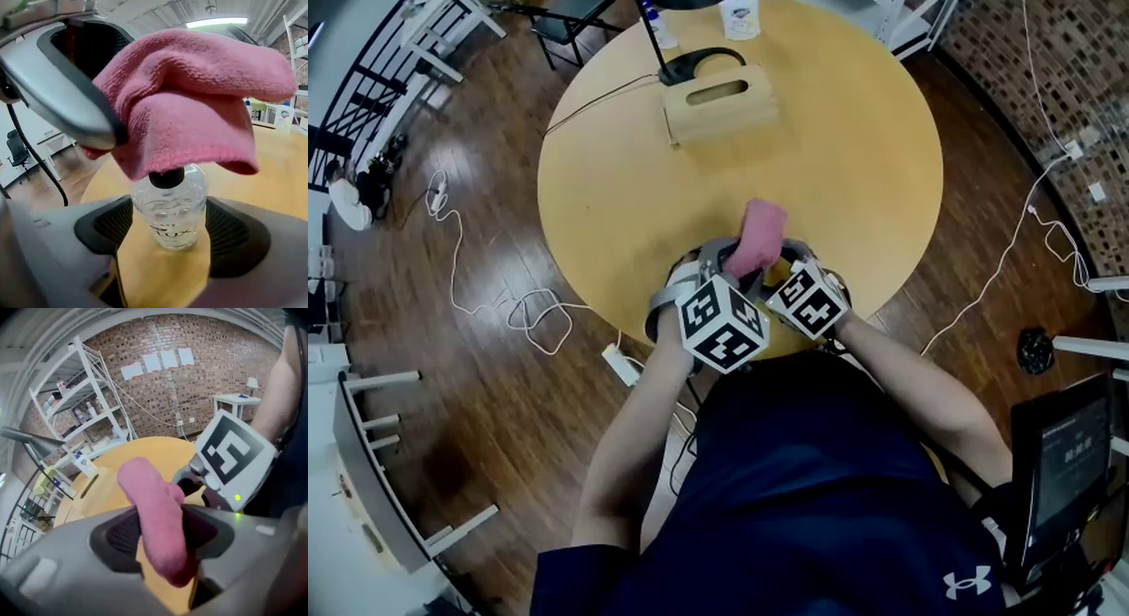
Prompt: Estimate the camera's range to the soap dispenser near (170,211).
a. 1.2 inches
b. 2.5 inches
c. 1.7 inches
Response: b.

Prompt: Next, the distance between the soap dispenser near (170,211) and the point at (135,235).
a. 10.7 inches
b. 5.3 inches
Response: b.

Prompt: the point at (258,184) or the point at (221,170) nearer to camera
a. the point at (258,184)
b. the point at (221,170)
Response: a.

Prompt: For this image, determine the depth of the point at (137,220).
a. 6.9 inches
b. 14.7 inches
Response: a.

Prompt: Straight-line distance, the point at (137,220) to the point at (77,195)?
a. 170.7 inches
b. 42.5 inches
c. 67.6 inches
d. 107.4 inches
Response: c.

